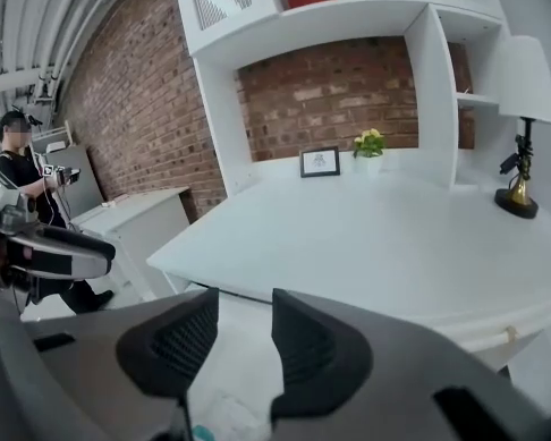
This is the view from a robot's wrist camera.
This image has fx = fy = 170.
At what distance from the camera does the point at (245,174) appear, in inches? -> 27.7 inches from the camera.
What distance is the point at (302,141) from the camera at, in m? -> It's 0.724 metres away.
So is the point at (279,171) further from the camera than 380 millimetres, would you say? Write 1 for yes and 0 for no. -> 1
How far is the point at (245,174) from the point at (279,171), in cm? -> About 15.0 centimetres apart.
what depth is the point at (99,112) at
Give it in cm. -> I'd say 95.5 centimetres.
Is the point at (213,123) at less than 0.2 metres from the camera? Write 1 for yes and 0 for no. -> 0
